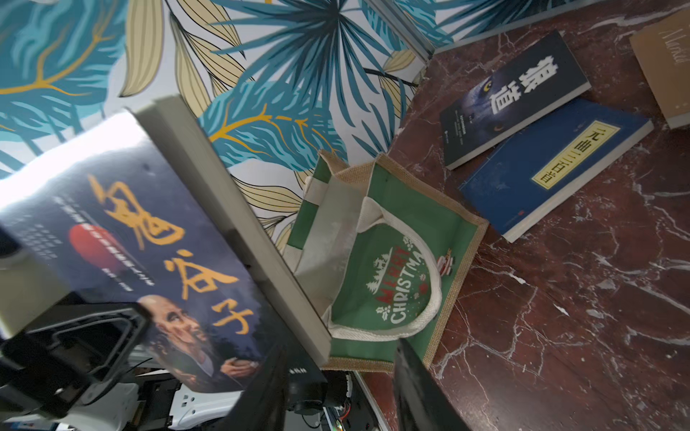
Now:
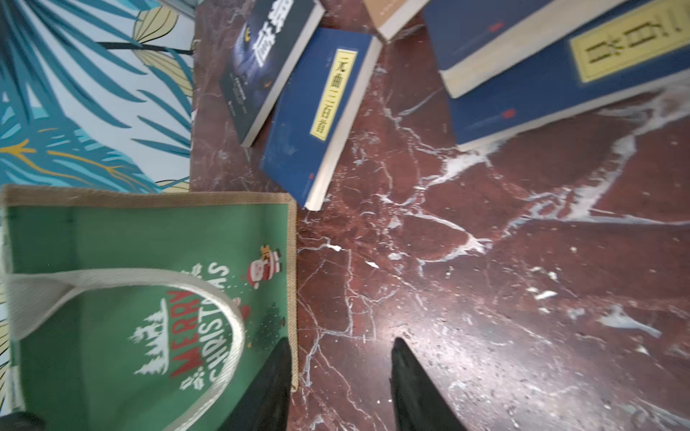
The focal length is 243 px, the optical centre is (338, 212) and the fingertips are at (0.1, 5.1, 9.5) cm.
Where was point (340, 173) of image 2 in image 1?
[550, 221]
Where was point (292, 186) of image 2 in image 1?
[491, 214]
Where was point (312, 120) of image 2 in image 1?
[537, 169]
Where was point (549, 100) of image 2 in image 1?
out of view
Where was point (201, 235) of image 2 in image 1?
[425, 220]
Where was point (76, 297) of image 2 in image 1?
[380, 223]
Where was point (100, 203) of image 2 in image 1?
[400, 176]
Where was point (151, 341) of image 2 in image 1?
[378, 270]
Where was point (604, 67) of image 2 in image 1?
out of view
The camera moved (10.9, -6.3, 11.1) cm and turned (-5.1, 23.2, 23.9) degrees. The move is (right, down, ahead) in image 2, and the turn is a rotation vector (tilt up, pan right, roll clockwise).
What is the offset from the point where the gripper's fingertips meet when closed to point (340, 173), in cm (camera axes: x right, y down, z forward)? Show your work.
In image 1: (550, 221)
Lens distortion: small
With the camera's turn undone = (550, 221) rotated by (5.1, -23.2, -23.9) degrees = (405, 148)
Shift in x = 405 − 340 = 65 px
Pixels from centre = 405 − 338 = 67 px
Depth = (focal length × move right − pixels from centre × move ahead) / shift = (243 × 10.9 − 67 × 11.1) / 65 = (2648.7 − 743.7) / 65 = 1905 / 65 = 29.3 cm
Right of the camera ≈ 0.2 cm
Down from the camera ≈ -4.3 cm
Offset = (right, down, depth) − fingertips = (0.2, -4.3, 29.3) − (0.1, 5.1, 9.5) = (0.1, -9.4, 19.8) cm
Is that point where the fingertips would close? no
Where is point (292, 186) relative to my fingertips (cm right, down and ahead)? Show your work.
In image 1: (491, 214)
Lens distortion: small
With the camera's turn undone = (491, 214) rotated by (5.1, -23.2, -23.9) degrees = (365, 158)
Shift in x = 365 − 292 = 73 px
Pixels from centre = 365 − 338 = 27 px
Depth = (focal length × move right − pixels from centre × move ahead) / shift = (243 × 10.9 − 27 × 11.1) / 73 = (2648.7 − 299.7) / 73 = 2349 / 73 = 32.2 cm
Right of the camera ≈ -6.2 cm
Down from the camera ≈ -3.1 cm
Offset = (right, down, depth) − fingertips = (-6.2, -3.1, 32.2) − (0.1, 5.1, 9.5) = (-6.3, -8.2, 22.7) cm
Is that point where the fingertips would close? no
